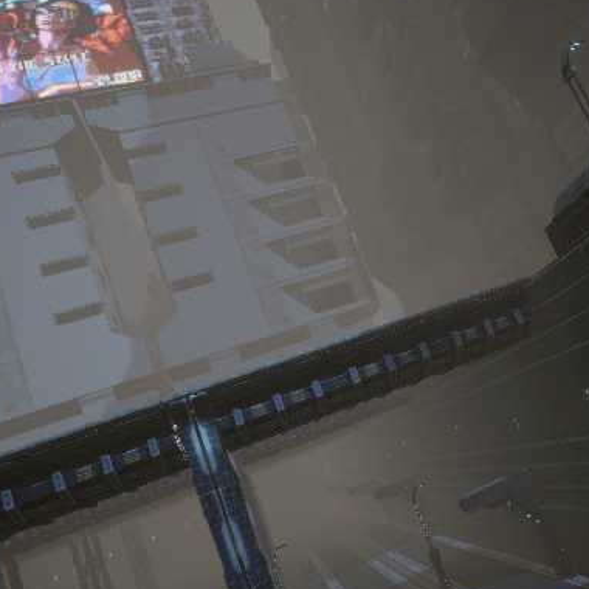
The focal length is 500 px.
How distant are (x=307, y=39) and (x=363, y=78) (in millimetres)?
15654

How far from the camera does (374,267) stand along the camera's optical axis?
65.9 m

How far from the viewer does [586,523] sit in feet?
57.6

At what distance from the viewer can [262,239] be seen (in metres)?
62.8

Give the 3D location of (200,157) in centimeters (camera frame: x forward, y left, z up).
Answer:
(6635, 1114, 1663)

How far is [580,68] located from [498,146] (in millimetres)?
9543

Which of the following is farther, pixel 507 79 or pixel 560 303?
pixel 507 79

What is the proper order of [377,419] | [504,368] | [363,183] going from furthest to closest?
[363,183], [377,419], [504,368]

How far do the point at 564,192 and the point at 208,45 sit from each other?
233 ft

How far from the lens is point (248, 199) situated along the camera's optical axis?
64.7 meters

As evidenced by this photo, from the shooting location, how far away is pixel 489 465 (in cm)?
2444

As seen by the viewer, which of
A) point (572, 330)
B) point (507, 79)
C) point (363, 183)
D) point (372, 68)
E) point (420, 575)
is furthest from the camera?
point (363, 183)

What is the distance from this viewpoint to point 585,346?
15425 mm

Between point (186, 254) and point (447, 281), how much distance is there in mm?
30489

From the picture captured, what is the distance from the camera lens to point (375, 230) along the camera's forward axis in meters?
64.2

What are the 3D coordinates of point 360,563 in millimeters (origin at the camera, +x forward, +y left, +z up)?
(37108, -5281, -21540)

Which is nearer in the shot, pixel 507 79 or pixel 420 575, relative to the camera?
pixel 420 575

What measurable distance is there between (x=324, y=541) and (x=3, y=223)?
5084cm

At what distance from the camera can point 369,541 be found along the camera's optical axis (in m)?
43.8

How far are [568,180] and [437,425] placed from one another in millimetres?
19197

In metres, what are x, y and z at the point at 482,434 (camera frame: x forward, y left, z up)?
(24.63, -10.04, -7.48)

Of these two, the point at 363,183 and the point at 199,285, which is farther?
the point at 363,183

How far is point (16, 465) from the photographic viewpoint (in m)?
14.7
